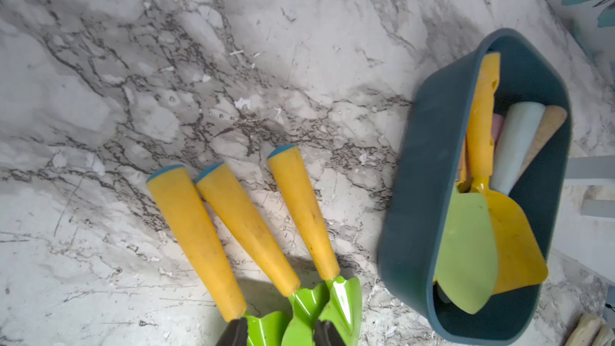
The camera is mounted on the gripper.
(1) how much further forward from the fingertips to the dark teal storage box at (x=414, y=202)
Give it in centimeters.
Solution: 11.7
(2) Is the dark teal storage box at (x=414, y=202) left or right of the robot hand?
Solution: right
